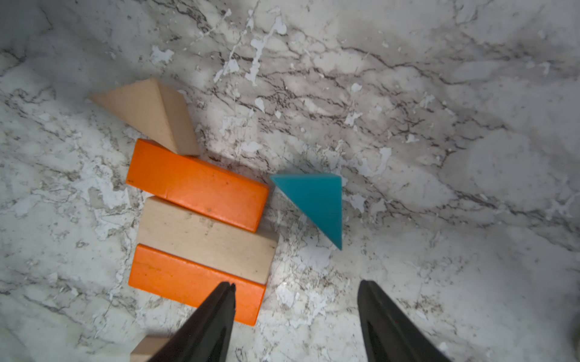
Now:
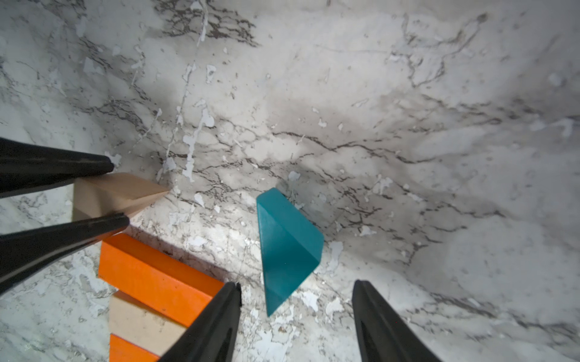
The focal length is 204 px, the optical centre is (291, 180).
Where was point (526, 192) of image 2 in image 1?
[521, 112]
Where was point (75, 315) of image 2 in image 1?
[73, 239]
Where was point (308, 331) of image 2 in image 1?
[352, 232]
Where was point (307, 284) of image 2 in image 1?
[356, 188]
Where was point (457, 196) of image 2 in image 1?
[478, 113]
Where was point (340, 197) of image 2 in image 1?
[394, 108]
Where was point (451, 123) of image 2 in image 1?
[478, 56]
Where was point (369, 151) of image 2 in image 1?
[420, 72]
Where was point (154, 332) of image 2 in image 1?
[198, 236]
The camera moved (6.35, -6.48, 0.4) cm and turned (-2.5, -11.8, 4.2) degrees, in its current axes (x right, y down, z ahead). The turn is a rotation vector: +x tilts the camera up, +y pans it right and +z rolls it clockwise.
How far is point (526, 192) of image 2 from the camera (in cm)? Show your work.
Match in image 1: (521, 112)
Lens distortion: small
With the camera's turn undone = (521, 112) rotated by (2.5, 11.8, -4.2) degrees = (646, 52)
Disparity in y = 52 - 192 = -140 px
Pixels from centre = 52 - 180 = -128 px
Depth = (focal length × move down - pixels from centre × move ahead) / disparity = (204 × (-6.48) - (-128) × 0.4) / (-140) = (-1321.92 - (-51.2)) / (-140) = -1270.72 / (-140) = 9.1 cm
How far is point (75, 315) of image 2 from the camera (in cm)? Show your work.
Match in image 1: (73, 239)
Lens distortion: small, but non-square pixels can throw off triangulation
Estimated depth ≈ 17.4 cm
